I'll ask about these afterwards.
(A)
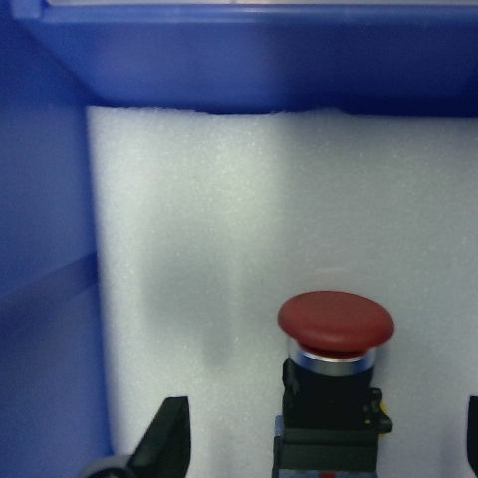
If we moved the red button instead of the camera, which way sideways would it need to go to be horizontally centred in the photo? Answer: left
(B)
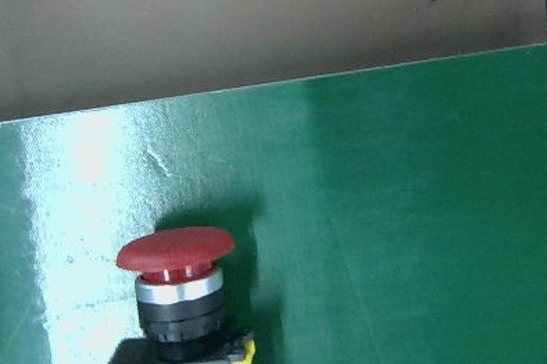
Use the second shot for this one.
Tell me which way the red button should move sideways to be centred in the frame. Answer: right
